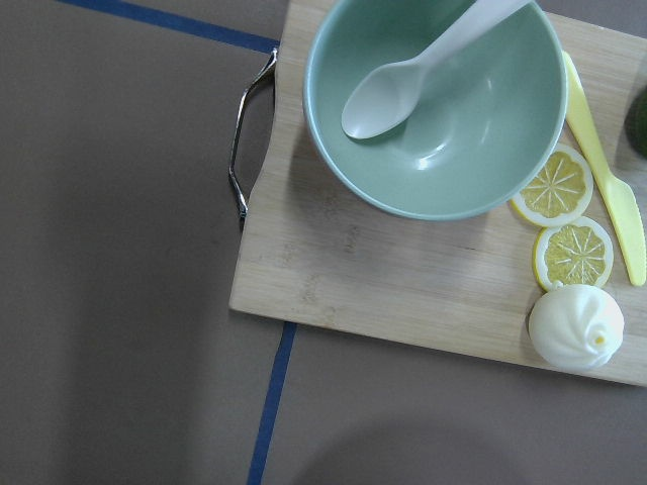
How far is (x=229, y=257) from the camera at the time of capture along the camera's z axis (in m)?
0.319

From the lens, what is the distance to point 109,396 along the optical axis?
318mm

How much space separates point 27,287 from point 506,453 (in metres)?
0.357

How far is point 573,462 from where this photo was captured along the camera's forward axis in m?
0.347

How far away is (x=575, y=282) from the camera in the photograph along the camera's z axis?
12.88 inches

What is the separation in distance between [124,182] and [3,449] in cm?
20.0

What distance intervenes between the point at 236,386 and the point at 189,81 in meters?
0.210

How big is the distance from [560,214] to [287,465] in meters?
0.261

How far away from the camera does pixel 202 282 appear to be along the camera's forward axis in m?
0.319

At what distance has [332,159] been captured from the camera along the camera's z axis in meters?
0.247

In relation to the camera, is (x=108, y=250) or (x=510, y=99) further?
(x=108, y=250)

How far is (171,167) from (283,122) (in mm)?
81

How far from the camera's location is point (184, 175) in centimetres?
31.4

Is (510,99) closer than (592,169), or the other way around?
(510,99)

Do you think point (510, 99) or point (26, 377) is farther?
point (26, 377)

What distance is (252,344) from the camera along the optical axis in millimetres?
323

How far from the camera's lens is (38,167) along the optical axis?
1.007 ft

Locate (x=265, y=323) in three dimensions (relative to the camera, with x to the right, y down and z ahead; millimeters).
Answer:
(-40, 58, 323)

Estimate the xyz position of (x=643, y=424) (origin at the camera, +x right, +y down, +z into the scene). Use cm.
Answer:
(24.1, 13.9, 34.9)

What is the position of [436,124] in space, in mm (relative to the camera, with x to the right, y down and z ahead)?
(71, -73, 293)

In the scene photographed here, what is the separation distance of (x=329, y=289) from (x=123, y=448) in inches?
7.07
